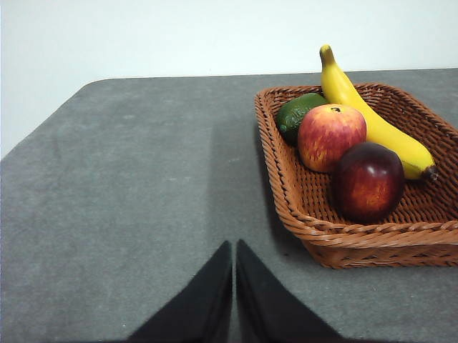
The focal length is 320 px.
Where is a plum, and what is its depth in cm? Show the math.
Location: (367, 181)
Endpoints: (349, 219), (385, 147)
Span in the image = sqrt((385 - 349)^2 + (219 - 147)^2) = 80 px
Physical span: about 7.0 cm
Depth = focal length * physical span / span in the image = 320 * 7.0 / 80 = 28.0 cm
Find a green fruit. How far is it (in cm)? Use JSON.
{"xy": [297, 114], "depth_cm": 38.6}
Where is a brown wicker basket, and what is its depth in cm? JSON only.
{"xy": [315, 222], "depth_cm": 21.8}
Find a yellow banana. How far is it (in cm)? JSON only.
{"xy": [371, 121], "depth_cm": 36.7}
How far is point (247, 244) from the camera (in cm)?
28.7
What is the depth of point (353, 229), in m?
0.216
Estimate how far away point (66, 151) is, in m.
0.435
